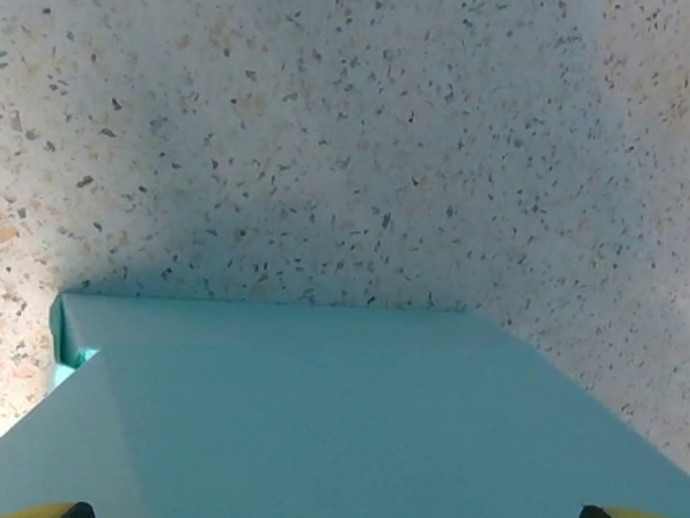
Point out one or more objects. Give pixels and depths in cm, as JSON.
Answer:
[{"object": "flat teal panel", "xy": [345, 455], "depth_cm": 14.2}]

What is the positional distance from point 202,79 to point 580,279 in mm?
183

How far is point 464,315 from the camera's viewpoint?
9.67 inches

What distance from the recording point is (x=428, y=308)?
0.24m

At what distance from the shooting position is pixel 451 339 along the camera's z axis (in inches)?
8.61

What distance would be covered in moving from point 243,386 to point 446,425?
2.13 inches

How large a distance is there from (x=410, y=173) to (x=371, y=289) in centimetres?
4.2

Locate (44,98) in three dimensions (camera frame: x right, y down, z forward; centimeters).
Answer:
(-7.4, -4.0, 15.7)

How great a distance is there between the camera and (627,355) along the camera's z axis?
313mm

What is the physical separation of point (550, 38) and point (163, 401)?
0.17 metres

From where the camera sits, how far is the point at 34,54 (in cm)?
15.3

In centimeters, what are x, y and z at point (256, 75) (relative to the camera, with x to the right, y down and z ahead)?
(-2.5, -5.1, 18.0)

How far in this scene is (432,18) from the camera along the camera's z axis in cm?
20.0

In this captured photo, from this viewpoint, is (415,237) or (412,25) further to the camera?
(415,237)

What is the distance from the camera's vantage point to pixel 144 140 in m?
0.17

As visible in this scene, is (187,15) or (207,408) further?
(187,15)

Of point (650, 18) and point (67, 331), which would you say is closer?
point (67, 331)

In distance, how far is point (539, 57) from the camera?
224 mm
